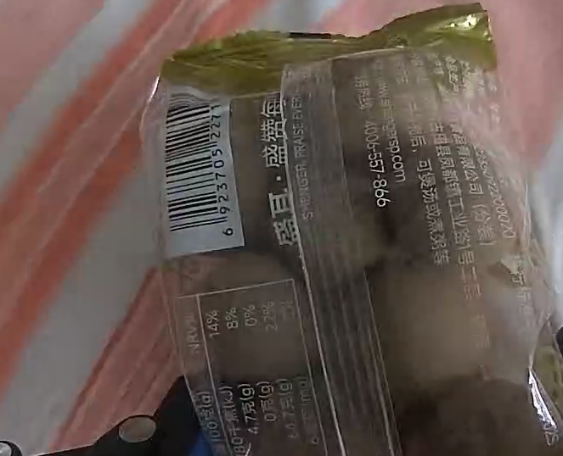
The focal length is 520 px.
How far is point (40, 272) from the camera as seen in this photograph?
171mm

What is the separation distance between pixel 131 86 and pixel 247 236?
0.400ft

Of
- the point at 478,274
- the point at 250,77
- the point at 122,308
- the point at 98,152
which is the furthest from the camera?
the point at 98,152

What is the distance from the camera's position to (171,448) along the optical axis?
0.082 meters

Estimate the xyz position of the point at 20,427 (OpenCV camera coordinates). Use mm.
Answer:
(-91, 66, 153)

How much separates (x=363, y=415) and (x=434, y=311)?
2.0 cm

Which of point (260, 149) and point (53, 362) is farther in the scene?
point (53, 362)

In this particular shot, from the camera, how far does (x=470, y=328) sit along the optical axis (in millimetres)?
79

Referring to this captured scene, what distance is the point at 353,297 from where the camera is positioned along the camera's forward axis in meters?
0.084

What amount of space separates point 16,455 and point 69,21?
0.199 metres

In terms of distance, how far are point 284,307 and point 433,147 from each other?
0.037m

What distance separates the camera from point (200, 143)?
4.07 inches

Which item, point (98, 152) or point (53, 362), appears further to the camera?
point (98, 152)

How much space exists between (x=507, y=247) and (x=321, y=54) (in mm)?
52

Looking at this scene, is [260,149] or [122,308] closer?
[260,149]

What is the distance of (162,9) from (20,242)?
0.107 meters

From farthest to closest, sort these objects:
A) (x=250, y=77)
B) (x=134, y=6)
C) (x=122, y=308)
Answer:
(x=134, y=6) → (x=122, y=308) → (x=250, y=77)

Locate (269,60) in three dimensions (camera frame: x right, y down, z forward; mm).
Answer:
(-3, -35, 106)

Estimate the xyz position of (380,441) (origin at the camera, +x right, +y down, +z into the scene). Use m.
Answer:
(0.014, 0.034, 0.077)

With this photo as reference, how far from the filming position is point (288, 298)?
8.7cm

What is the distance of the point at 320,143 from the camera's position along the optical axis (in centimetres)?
9.3

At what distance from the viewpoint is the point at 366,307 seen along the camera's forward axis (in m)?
0.083

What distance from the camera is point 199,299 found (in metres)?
0.092
